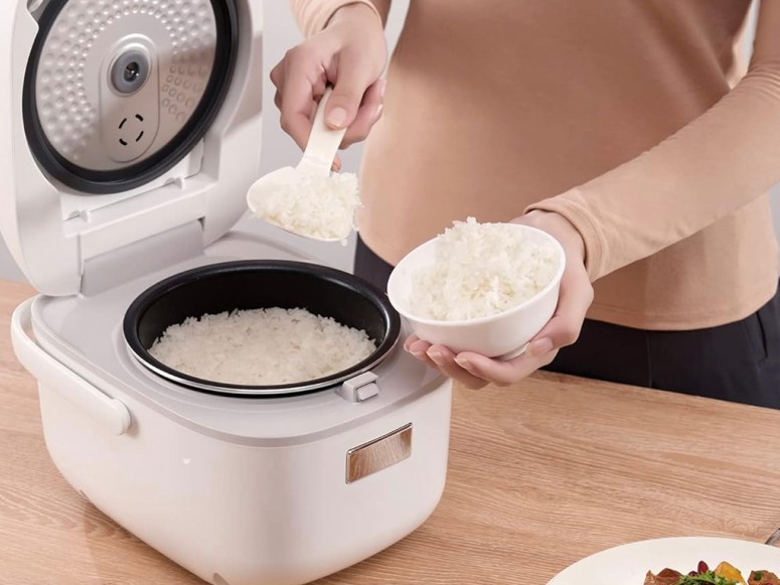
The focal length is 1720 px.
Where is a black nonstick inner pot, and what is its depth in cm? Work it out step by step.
Position in the image: (261, 295)
Edges: (124, 317), (396, 311)
Span in pixels = √((396 - 124)² + (317 - 311)²) = 272 px
Actual span ≈ 21.5 cm
Distance = focal length × actual span / span in pixels = 1720 × 21.5 / 272 = 136.0 cm
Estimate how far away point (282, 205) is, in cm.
128.2
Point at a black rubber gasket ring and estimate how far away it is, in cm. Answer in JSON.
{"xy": [199, 112], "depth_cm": 139.2}
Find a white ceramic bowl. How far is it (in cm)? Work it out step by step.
Position in the image: (478, 329)
Edges: (392, 303), (553, 311)
Span in pixels = √((553 - 392)² + (311 - 303)²) = 161 px
Actual span ≈ 10.9 cm
Distance = focal length × actual span / span in pixels = 1720 × 10.9 / 161 = 116.4 cm
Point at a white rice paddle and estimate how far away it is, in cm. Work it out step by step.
Position in the image: (303, 170)
Edges: (267, 221), (329, 88)
Span in pixels = √((329 - 267)² + (221 - 88)²) = 147 px
Actual span ≈ 11.4 cm
Distance = focal length × actual span / span in pixels = 1720 × 11.4 / 147 = 133.4 cm
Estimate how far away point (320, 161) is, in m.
1.34
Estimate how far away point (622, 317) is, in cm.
151.0
